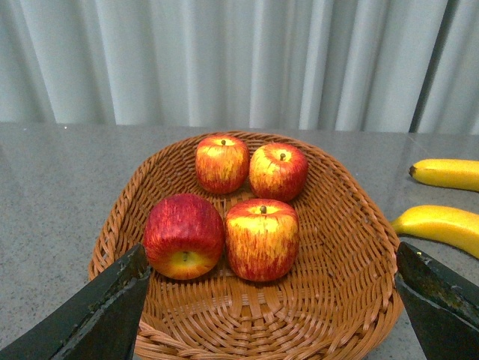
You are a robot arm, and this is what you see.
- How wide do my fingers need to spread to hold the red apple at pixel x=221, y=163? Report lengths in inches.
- roughly 2.6 inches
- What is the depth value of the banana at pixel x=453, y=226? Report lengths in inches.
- roughly 12.6 inches
